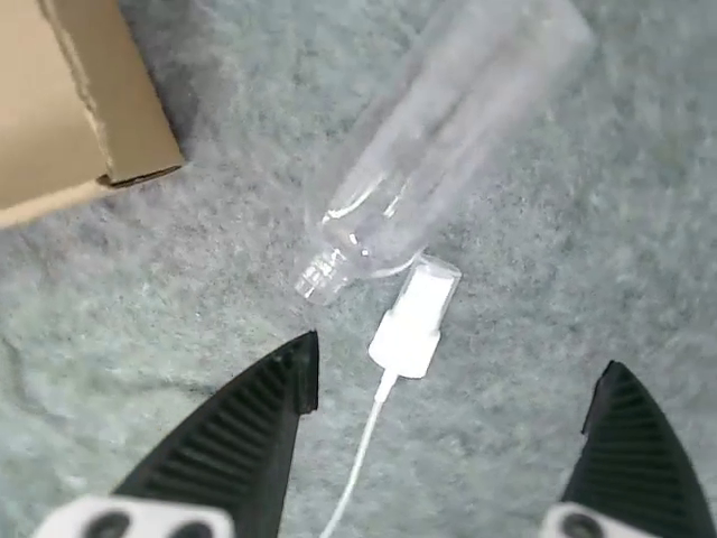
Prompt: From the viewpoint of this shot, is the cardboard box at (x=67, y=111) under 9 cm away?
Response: No.

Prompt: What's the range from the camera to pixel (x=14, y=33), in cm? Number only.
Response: 18.0

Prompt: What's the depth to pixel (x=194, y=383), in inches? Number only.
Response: 8.4

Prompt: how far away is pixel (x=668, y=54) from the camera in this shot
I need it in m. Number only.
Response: 0.170

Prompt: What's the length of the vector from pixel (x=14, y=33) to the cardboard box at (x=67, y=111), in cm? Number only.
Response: 3.3

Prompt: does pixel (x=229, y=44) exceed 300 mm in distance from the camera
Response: No.

